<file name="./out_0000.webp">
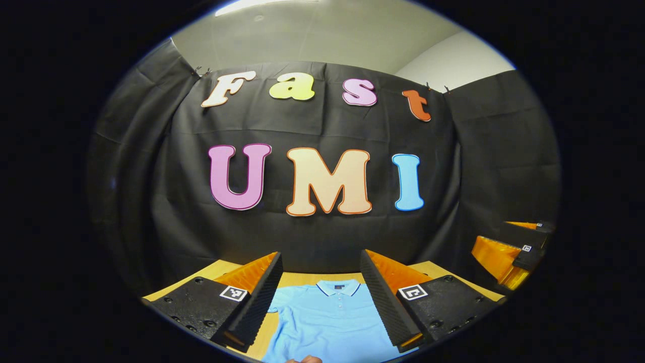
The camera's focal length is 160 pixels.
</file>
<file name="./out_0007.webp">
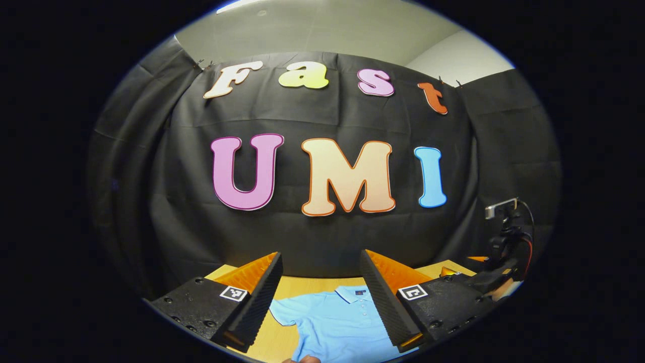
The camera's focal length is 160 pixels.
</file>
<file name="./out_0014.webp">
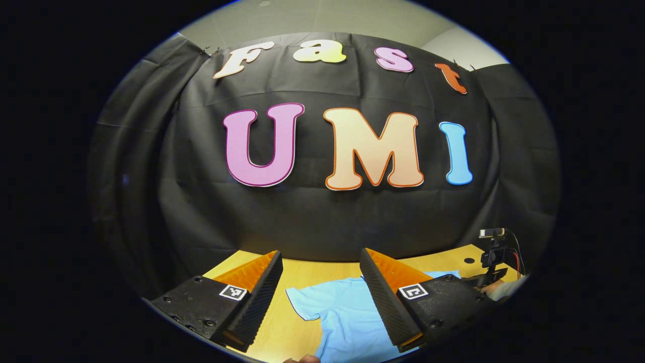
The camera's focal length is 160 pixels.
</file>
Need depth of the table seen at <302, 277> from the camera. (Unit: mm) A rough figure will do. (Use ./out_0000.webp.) 550
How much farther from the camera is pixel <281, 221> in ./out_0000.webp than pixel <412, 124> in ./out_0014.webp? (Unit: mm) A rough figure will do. 114
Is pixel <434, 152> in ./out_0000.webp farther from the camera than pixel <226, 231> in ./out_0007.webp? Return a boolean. true
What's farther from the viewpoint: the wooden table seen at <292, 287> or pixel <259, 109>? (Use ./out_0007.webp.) pixel <259, 109>
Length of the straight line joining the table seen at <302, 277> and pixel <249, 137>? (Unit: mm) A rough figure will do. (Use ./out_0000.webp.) 696
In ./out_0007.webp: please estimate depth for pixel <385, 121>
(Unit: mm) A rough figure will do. 582
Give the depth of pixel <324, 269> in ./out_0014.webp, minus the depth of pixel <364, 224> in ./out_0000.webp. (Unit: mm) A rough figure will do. -136
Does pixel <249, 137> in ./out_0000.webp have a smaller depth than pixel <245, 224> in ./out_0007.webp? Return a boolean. false
